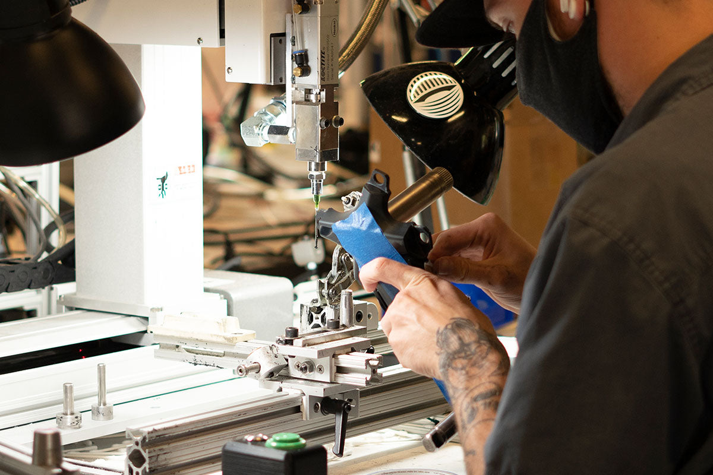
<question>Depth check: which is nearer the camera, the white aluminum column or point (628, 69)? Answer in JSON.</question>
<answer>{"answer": "point (628, 69)"}</answer>
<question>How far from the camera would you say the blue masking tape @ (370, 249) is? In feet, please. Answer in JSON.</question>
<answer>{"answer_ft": 4.4}</answer>
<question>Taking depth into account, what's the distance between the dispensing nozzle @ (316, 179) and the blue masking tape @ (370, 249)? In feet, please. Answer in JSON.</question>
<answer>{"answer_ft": 0.7}</answer>
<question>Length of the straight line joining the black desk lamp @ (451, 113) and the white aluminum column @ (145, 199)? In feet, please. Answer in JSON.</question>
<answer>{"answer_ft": 1.6}</answer>
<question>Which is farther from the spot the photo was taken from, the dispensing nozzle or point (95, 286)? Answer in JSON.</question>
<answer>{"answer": "point (95, 286)"}</answer>
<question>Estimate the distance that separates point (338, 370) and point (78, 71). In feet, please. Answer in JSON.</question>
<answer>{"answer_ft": 1.4}</answer>
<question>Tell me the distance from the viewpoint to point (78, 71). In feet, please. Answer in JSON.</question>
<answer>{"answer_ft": 3.9}</answer>
